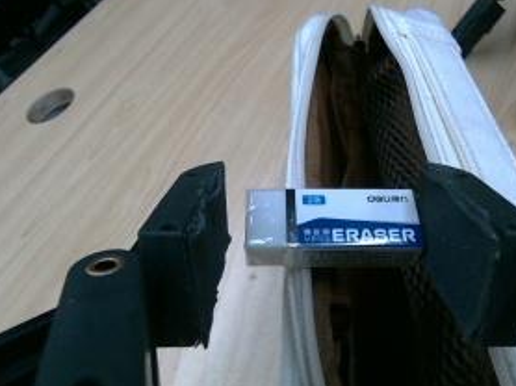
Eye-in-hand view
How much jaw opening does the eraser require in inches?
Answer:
0.8 inches
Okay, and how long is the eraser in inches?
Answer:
1.7 inches
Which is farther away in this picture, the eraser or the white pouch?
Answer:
the white pouch
